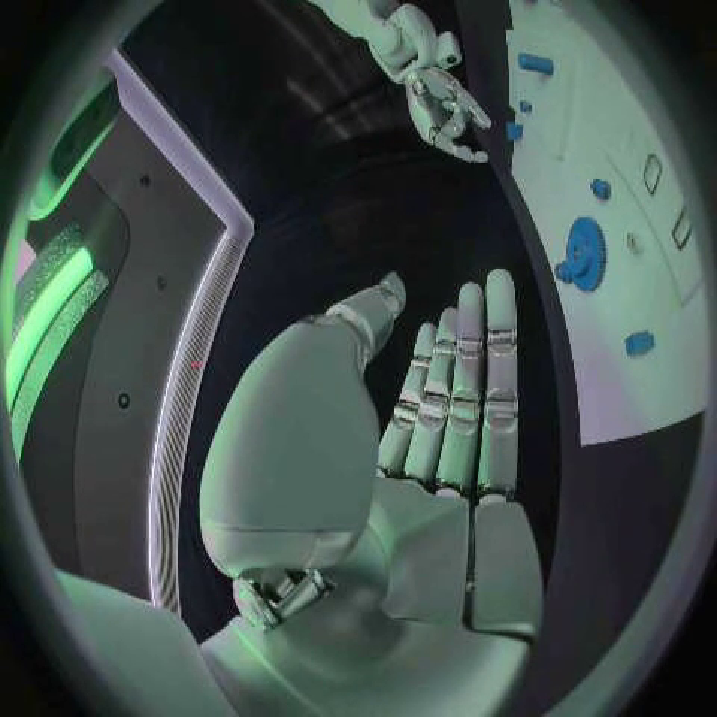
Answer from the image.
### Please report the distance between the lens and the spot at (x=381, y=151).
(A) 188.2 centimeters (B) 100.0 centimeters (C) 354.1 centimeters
B

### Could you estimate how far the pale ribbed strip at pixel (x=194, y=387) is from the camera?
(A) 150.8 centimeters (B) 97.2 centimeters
B

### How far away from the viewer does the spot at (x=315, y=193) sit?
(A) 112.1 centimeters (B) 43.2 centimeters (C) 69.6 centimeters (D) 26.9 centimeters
A

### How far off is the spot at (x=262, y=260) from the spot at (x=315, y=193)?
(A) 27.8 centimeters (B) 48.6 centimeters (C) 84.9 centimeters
B

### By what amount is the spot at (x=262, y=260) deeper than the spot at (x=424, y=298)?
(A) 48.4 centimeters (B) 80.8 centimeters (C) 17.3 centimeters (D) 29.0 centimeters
A

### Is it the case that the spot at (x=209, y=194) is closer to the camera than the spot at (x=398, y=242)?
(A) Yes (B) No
B

